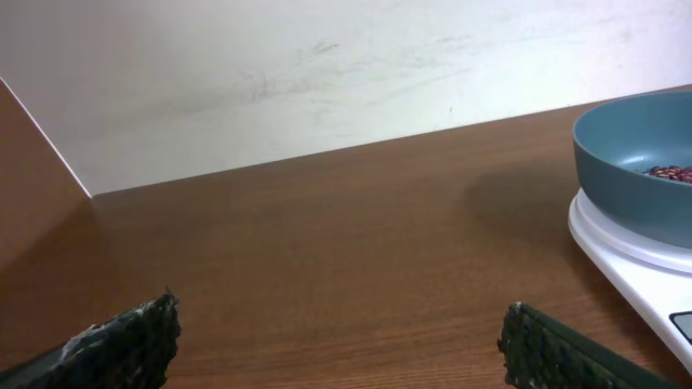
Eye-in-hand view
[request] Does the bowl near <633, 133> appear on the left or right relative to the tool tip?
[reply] right
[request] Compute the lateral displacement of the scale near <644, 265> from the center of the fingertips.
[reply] right by 22.5 cm
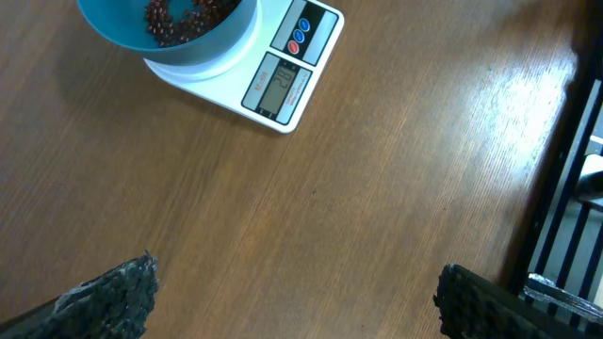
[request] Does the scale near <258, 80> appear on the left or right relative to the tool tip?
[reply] left
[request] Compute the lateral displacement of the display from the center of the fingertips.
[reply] left by 2.6 cm
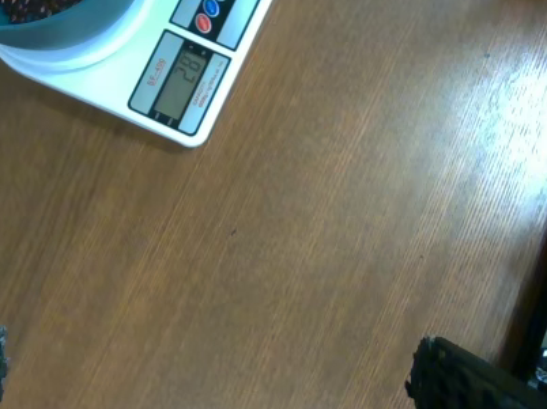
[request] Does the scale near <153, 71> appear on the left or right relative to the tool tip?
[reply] left
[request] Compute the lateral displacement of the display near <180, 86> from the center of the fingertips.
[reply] left by 2.6 cm
